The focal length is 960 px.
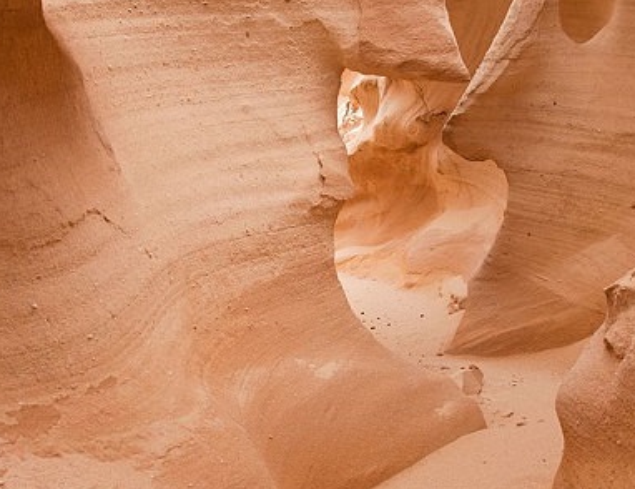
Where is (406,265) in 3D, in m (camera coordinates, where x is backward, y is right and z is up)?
(-6.62, 0.62, -0.14)

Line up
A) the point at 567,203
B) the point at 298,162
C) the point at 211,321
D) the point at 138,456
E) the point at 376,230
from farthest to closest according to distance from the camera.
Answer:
1. the point at 376,230
2. the point at 567,203
3. the point at 298,162
4. the point at 211,321
5. the point at 138,456

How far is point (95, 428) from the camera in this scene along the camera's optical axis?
2.32 m

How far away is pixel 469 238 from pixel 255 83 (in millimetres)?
3158

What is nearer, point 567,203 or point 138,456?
point 138,456

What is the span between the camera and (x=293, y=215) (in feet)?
11.2

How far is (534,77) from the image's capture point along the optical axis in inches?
180

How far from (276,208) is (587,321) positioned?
1.90m

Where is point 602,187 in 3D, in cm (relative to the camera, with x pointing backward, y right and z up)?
(-436, 131, 26)

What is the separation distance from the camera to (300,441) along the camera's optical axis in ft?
10.0

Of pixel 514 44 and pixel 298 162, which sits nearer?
pixel 298 162

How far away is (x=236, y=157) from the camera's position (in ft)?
11.0

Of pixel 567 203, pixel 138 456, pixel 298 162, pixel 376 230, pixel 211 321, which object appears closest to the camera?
pixel 138 456

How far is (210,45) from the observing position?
345 centimetres

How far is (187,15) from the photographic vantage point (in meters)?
3.38

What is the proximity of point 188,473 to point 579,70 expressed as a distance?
9.61 feet

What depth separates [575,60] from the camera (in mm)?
4480

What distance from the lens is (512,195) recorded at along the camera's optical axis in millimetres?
4739

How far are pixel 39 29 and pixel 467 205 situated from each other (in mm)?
4640

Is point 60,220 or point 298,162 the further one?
point 298,162

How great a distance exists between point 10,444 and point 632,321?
151 centimetres

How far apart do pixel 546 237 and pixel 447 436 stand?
1.44m

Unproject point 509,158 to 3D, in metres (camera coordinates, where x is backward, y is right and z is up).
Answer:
(-4.71, 0.95, 0.42)
